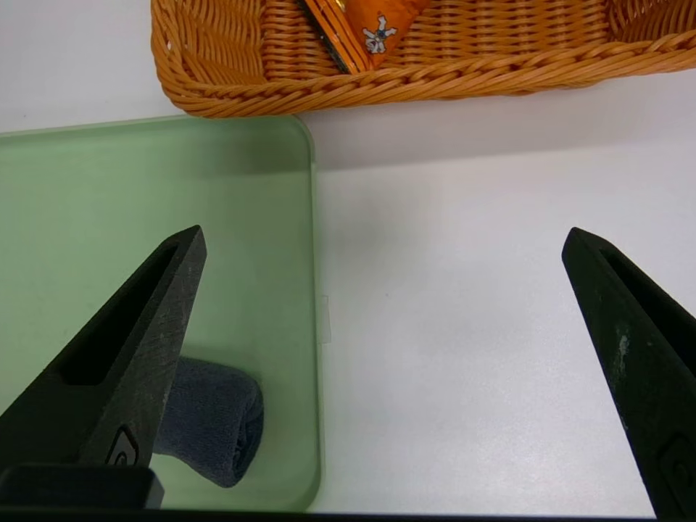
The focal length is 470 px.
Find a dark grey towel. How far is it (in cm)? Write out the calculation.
Location: (210, 430)
Endpoints: (198, 472), (228, 367)
Size in the image = √((228 - 198)² + (472 - 367)²) = 109 px
Actual size ≈ 5.9 cm
Depth = focal length × actual size / size in the image = 470 × 5.9 / 109 = 25.4 cm
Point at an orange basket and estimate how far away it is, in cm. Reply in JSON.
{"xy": [242, 60], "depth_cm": 30.3}
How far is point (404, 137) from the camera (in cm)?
31.6
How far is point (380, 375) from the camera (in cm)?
29.9
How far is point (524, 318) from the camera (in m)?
0.29
